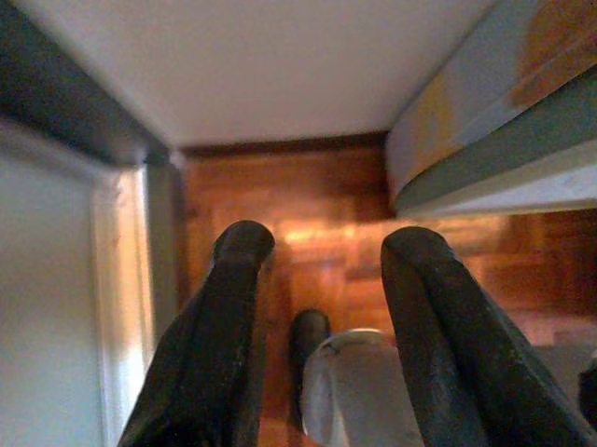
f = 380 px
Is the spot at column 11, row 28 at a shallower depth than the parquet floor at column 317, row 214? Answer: Yes.
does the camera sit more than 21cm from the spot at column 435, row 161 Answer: Yes.
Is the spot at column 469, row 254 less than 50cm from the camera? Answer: No.
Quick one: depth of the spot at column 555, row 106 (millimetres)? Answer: 236mm.
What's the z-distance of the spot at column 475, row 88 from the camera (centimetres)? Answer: 32.3cm.
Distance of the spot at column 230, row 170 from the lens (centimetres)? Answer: 67.0cm.
